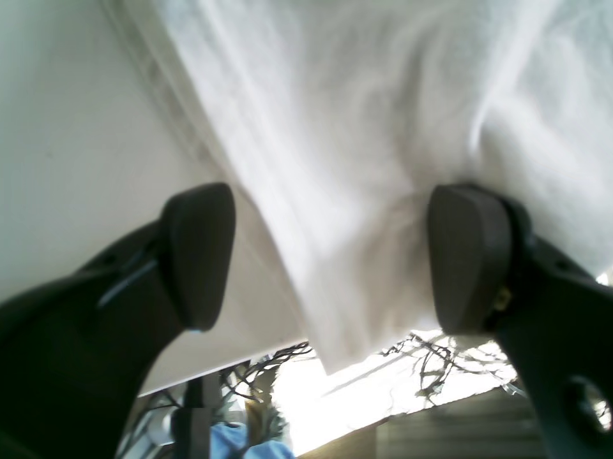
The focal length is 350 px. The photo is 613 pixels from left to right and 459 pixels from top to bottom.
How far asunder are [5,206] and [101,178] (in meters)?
0.05

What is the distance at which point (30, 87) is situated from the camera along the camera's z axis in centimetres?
14.8

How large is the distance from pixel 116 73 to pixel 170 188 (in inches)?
1.84

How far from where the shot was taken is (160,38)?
0.412ft

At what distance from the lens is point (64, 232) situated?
0.16 meters

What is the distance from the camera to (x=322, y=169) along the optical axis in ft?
0.37

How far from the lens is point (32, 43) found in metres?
0.14

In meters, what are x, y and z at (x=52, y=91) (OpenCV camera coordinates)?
(-0.100, -0.055, 0.146)

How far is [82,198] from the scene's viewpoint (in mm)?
152

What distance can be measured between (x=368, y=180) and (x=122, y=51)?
105mm

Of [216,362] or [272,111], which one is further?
[216,362]

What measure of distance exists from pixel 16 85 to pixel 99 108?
0.126ft

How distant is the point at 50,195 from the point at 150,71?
7.0 cm

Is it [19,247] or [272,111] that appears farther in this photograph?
[19,247]

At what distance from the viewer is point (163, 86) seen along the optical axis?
136 millimetres

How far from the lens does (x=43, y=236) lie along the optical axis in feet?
0.52

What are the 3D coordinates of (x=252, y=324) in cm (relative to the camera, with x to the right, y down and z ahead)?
(-2.2, 4.0, 14.9)

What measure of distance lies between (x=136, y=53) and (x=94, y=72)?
0.02 meters

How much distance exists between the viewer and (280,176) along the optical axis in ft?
0.37

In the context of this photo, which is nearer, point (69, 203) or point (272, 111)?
point (272, 111)

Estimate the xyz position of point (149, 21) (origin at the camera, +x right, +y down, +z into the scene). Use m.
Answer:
(-0.054, -0.073, 0.126)
